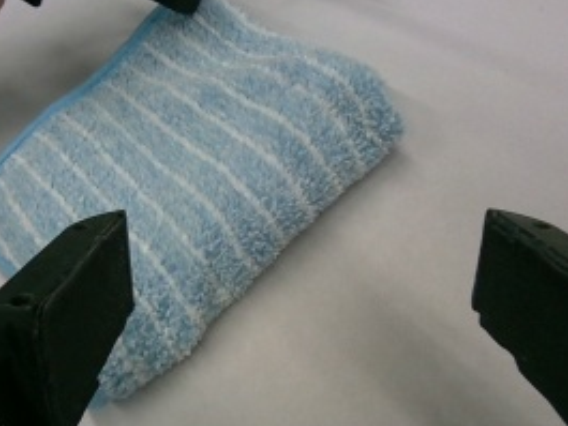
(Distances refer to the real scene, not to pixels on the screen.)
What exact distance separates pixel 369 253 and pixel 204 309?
6.1 centimetres

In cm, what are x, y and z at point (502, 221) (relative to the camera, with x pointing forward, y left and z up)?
(9.1, -4.2, -0.2)

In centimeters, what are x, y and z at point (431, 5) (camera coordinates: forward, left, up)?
(23.7, -7.5, 10.6)

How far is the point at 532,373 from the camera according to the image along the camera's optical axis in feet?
0.276

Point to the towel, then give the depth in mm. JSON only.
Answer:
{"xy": [206, 131], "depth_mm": 185}

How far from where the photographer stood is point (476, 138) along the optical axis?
18.5 centimetres

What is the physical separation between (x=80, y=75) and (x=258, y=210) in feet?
0.575

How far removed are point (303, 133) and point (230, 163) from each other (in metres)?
0.029

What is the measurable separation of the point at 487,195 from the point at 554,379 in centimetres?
10.1

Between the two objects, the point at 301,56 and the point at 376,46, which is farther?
the point at 376,46

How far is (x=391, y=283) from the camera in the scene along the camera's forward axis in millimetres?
159

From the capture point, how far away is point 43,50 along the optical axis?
0.297m

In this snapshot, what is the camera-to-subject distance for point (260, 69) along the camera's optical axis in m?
0.191

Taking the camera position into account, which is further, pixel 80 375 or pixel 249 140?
pixel 249 140

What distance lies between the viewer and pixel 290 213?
0.543 ft

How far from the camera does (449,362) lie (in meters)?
0.141

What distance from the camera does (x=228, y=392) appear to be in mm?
149

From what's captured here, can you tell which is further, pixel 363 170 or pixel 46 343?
pixel 363 170
